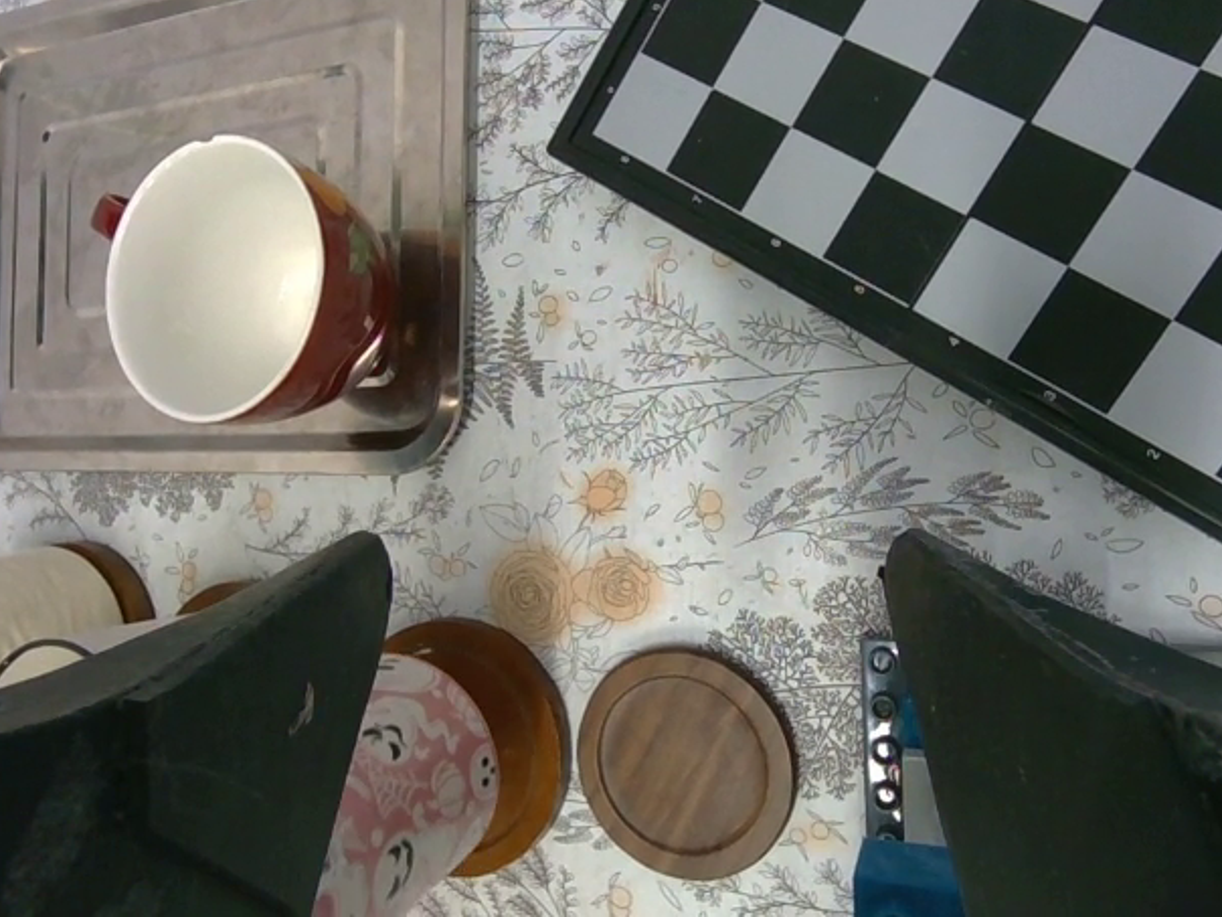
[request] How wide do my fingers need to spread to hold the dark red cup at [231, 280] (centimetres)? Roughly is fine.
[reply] Around 12 cm across.
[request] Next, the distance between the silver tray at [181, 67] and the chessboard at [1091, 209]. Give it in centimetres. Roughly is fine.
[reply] 44 cm
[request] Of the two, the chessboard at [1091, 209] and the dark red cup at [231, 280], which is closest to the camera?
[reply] Should be the chessboard.
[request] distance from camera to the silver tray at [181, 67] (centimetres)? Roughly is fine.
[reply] Roughly 45 cm from the viewpoint.
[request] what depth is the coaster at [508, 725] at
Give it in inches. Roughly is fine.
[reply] 14 in, roughly.
